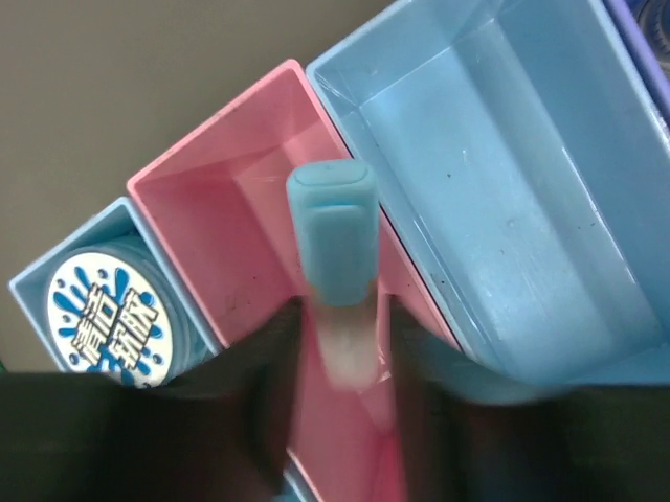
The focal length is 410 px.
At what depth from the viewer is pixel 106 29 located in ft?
0.682

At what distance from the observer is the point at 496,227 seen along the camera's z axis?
7.02 inches

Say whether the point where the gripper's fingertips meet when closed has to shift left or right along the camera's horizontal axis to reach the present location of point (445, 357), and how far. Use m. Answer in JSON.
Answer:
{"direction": "right", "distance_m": 0.022}

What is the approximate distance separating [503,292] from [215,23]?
18.5cm

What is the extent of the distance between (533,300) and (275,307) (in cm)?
11.4

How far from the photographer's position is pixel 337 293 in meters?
0.125

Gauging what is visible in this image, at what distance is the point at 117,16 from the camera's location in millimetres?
205

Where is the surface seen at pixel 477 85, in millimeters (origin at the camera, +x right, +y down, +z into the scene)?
(57, -70, 170)

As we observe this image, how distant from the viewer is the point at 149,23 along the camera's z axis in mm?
202

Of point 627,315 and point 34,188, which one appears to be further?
point 34,188

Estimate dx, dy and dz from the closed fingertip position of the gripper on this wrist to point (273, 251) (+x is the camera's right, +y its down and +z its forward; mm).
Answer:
(-33, -19, 48)

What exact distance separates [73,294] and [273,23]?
144mm

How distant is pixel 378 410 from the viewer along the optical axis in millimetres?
206

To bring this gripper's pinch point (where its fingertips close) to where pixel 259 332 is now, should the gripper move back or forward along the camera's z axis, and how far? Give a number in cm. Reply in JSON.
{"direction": "back", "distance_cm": 4.3}

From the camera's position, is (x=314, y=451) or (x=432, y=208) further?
(x=432, y=208)

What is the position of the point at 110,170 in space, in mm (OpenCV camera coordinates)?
(-127, -44, 223)

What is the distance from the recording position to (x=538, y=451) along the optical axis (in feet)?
0.115

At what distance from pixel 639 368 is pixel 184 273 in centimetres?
18.3

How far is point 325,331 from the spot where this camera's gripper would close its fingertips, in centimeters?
1.4

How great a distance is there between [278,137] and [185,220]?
0.190ft

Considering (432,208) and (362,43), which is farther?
(432,208)

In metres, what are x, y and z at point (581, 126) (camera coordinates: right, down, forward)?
(0.095, -0.050, 0.160)

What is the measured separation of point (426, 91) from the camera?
17.4 cm

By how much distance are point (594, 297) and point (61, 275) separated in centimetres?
21.4

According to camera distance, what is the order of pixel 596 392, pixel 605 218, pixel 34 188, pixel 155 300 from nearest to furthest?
pixel 596 392, pixel 155 300, pixel 605 218, pixel 34 188

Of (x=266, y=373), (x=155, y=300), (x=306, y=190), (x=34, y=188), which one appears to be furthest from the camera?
(x=34, y=188)

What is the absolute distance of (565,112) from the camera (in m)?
0.162
